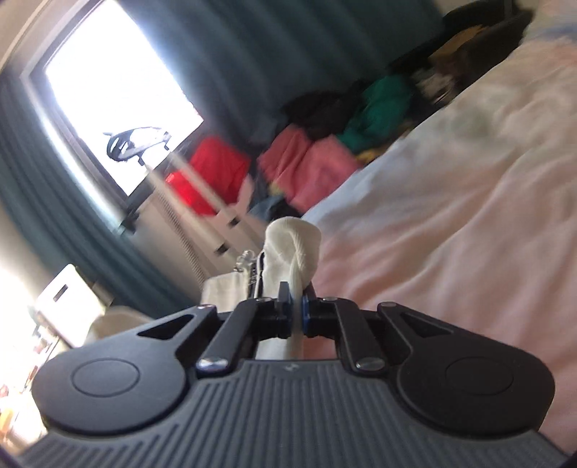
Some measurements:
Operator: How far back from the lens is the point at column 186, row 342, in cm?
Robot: 6.4cm.
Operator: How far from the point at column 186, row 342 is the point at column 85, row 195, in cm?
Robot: 164.9cm.
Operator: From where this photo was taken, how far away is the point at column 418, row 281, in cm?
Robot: 18.9cm.
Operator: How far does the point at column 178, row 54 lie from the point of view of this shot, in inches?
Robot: 41.6in.
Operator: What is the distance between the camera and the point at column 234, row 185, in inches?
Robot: 41.5in.
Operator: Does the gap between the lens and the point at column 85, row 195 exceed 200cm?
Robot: No.
